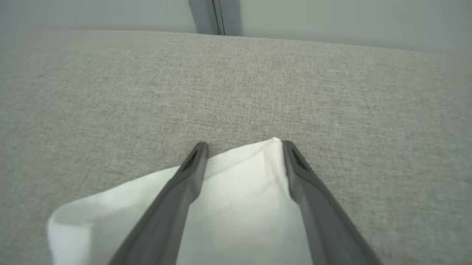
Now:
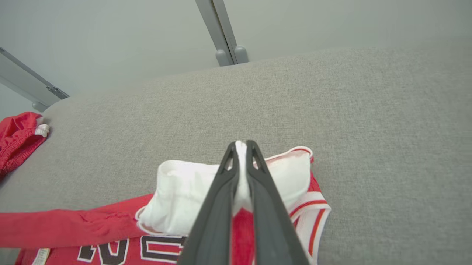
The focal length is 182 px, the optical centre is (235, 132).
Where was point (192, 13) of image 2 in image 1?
out of view
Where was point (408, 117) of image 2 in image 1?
out of view
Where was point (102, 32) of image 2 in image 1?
out of view
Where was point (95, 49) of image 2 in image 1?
out of view
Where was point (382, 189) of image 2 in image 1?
out of view
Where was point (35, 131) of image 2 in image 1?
out of view
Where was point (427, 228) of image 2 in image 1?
out of view
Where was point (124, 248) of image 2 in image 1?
out of view
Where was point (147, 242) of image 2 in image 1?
out of view
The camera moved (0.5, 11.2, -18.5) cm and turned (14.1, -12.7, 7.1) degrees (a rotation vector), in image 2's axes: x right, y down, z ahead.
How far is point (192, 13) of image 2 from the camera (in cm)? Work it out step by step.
Same point in image 1: out of view, so can't triangulate
Depth by eye ≈ 53.2 cm
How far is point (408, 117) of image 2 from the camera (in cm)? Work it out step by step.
Same point in image 1: out of view, so can't triangulate
Depth by eye ≈ 20.0 cm
